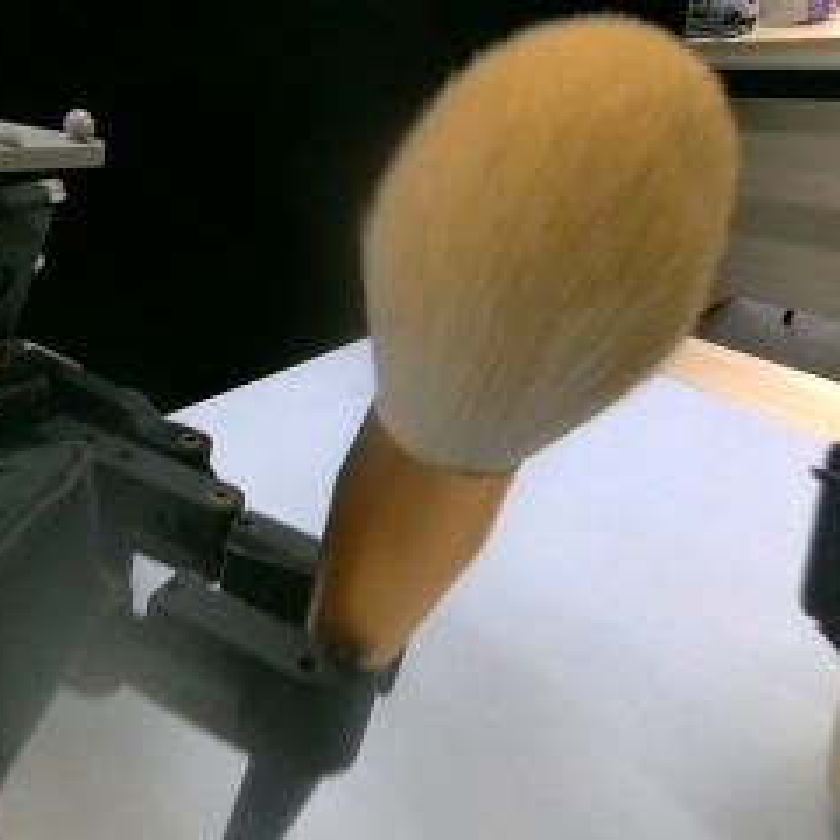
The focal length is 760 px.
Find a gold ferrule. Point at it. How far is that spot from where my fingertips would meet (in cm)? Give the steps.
Where the fingertips would meet: at (440, 462), depth ≈ 11.2 cm
Gold ferrule: at (414, 512), depth ≈ 10.2 cm
Ahead = object depth − fingertip depth = 10.2 − 11.2 = -1.0 cm
Right of the fingertips ≈ -0.4 cm
Down from the fingertips ≈ 0.6 cm
Straight-line distance = √(ahead² + right² + down²) = √((-1.0)² + (-0.4)² + 0.6²) = 1.2 cm
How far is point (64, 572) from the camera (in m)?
0.082
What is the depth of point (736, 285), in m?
1.599
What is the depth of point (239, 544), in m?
0.149
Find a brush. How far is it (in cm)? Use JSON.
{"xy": [491, 362], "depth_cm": 8.2}
